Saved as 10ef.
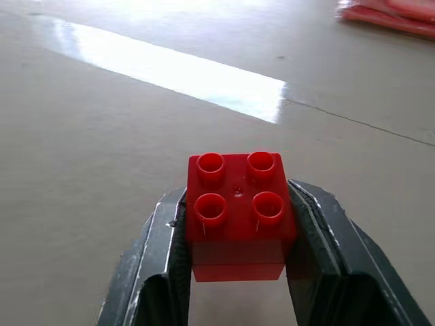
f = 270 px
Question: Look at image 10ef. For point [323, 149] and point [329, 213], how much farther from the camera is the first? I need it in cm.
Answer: 9.2

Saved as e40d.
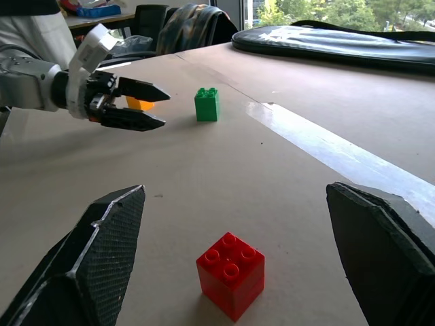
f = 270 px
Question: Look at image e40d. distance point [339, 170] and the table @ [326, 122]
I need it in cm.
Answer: 10.2

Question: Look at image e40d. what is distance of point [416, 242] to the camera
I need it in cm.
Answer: 6.1

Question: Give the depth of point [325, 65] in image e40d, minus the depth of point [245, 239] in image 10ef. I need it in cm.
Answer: 47.9

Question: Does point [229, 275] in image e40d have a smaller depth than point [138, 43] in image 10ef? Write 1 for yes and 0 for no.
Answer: 1

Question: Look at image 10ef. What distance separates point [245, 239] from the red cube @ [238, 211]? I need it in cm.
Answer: 0.8

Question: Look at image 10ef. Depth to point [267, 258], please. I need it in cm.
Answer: 7.8

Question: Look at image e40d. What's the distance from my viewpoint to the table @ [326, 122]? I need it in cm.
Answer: 35.1

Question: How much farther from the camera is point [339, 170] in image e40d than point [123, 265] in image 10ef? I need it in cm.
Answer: 21.0

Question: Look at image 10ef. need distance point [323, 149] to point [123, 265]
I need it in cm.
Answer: 13.5

